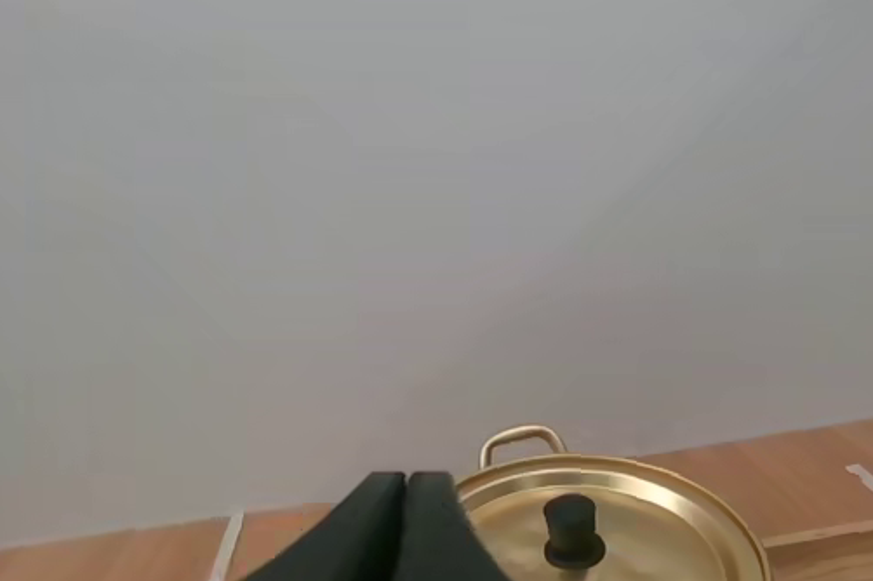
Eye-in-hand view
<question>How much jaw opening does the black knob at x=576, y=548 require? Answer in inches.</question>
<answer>It's about 0.8 inches across.</answer>
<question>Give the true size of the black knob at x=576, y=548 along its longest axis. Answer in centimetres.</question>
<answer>3.2 centimetres or so.</answer>
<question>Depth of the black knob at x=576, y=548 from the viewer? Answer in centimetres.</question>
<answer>The camera is 29.9 centimetres from the black knob at x=576, y=548.</answer>
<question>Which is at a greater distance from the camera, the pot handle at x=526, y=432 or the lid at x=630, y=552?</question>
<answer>The more distant is the pot handle.</answer>
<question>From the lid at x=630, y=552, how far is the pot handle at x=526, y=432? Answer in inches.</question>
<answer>I'd say 4.3 inches.</answer>
